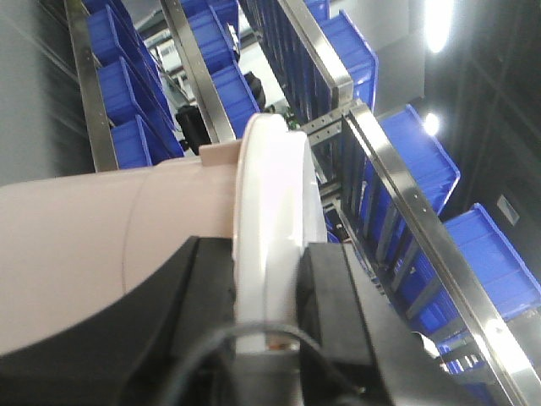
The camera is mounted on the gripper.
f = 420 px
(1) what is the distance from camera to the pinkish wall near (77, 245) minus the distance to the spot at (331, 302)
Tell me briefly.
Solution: It's 77 mm farther away.
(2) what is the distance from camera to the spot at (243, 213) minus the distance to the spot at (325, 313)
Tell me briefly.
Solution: It's 26 mm farther away.
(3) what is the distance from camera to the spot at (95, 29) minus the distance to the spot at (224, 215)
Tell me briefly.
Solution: It's 2007 mm farther away.
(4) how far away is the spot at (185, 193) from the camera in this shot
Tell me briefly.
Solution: 168 mm.
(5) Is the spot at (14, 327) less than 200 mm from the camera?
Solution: yes
